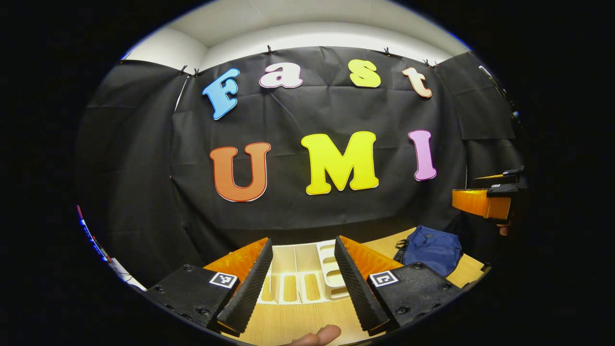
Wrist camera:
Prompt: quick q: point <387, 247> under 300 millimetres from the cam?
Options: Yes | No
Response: No

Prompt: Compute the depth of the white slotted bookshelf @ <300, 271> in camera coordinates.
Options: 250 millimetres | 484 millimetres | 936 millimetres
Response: 484 millimetres

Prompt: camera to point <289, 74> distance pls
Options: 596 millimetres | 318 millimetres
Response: 596 millimetres

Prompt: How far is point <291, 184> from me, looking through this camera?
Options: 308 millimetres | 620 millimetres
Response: 620 millimetres

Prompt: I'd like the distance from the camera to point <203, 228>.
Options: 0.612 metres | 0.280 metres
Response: 0.612 metres

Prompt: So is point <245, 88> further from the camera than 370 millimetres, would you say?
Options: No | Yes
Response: Yes

